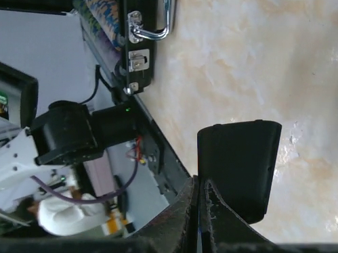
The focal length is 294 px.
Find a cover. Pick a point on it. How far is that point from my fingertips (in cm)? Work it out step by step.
Where the fingertips would meet: pixel (200, 182), depth: about 14.9 cm
Cover: pixel (239, 168), depth: about 14.5 cm
Forward = object depth - fingertip depth = 14.5 - 14.9 = -0.4 cm
Right of the fingertips: about 1.9 cm
Down from the fingertips: about -0.8 cm
Straight-line distance = sqrt(forward^2 + right^2 + down^2) = sqrt((-0.4)^2 + 1.9^2 + (-0.8)^2) = 2.1 cm
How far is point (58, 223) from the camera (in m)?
2.60
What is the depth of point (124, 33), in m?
0.31
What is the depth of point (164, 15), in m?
0.28
